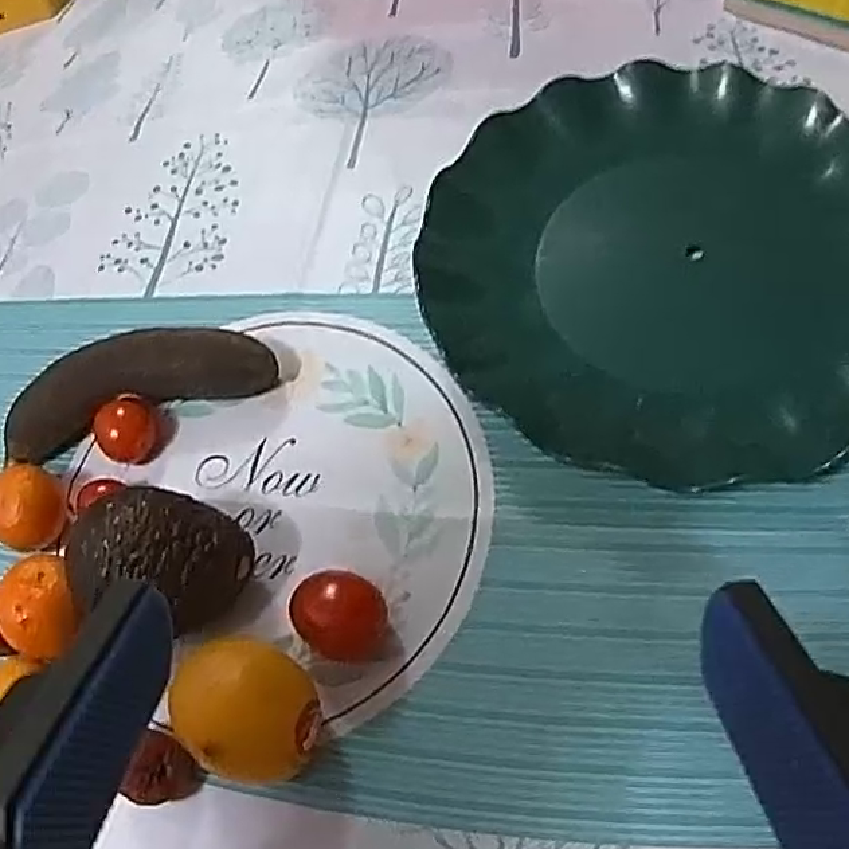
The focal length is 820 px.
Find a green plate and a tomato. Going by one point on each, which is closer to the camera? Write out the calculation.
Green plate: at (697, 278), depth: about 34.6 cm
Tomato: at (339, 611), depth: about 27.9 cm
Depths: 27.9 < 34.6
Answer: tomato
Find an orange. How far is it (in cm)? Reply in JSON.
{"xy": [242, 703], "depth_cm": 24.4}
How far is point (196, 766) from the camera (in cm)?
27.6
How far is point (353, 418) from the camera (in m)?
0.348
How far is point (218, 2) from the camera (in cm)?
58.4
